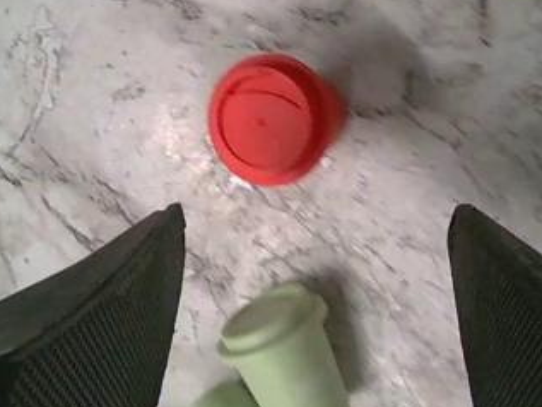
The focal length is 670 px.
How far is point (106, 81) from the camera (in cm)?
24.5
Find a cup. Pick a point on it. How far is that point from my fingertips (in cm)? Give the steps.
Where the fingertips would meet: at (301, 228), depth ≈ 14.9 cm
Cup: at (276, 344), depth ≈ 19.4 cm
Forward = object depth − fingertip depth = 19.4 − 14.9 = 4.5 cm
Right of the fingertips ≈ -0.9 cm
Down from the fingertips ≈ 3.9 cm
Total distance = √(forward² + right² + down²) = √(4.5² + (-0.9)² + 3.9²) = 6.0 cm
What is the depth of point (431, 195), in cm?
21.0
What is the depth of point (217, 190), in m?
0.234
